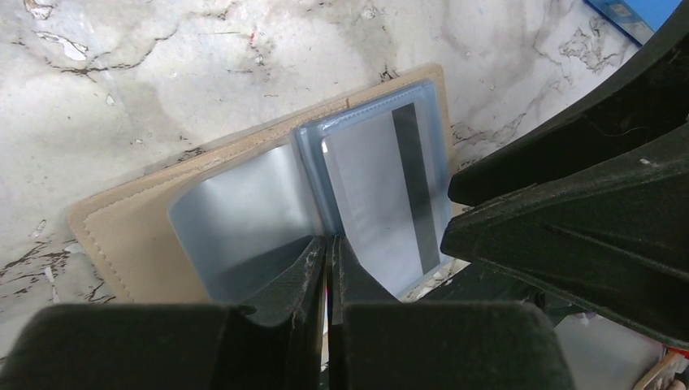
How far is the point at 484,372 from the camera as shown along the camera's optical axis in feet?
0.10

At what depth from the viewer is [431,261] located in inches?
7.27

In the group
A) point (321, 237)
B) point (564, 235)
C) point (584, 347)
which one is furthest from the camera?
point (584, 347)

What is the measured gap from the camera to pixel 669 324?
0.355 ft

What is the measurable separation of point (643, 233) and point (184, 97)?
147mm

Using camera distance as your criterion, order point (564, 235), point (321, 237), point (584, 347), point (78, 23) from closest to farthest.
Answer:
point (78, 23)
point (564, 235)
point (321, 237)
point (584, 347)

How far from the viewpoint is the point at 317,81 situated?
0.14 metres

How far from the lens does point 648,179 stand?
0.311ft

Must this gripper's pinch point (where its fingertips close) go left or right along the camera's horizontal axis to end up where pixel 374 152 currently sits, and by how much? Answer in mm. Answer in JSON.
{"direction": "right", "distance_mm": 18}

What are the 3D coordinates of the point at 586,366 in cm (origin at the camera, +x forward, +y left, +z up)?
(39.9, -27.4, -19.2)

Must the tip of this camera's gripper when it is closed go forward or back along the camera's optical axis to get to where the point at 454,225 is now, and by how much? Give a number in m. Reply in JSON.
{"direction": "back", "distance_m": 0.020}

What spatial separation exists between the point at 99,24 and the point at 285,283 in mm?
88

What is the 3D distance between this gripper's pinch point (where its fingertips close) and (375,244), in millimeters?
23

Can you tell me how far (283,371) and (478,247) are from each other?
94 millimetres

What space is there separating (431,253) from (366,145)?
72mm

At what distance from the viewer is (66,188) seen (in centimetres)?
10.0

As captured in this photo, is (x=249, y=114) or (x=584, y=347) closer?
(x=249, y=114)

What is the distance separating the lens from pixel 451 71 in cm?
17.7

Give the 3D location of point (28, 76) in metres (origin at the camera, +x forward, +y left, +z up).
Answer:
(0.091, 0.083, 0.032)

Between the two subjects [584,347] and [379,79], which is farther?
[584,347]

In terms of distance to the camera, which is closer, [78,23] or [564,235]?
[78,23]

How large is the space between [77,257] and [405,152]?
0.13 meters

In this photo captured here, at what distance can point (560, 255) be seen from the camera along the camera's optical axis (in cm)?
11.8

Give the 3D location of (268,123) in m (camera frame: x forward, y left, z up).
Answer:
(0.130, 0.029, 0.028)

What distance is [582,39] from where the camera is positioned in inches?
9.55

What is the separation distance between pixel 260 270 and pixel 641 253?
0.13 meters

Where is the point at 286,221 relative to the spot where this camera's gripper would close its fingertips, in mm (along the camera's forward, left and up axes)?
(-11, 17, 10)
